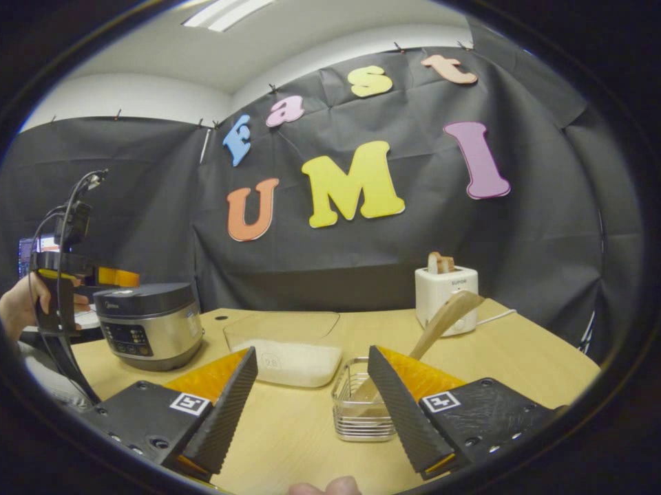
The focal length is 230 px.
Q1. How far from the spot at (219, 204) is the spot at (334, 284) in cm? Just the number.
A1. 75.2

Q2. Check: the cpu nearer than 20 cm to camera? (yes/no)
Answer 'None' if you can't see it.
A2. None

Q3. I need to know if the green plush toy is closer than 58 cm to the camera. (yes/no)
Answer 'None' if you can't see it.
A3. None

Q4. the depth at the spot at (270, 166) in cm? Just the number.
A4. 92.5

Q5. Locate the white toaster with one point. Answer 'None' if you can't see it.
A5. (446, 289)

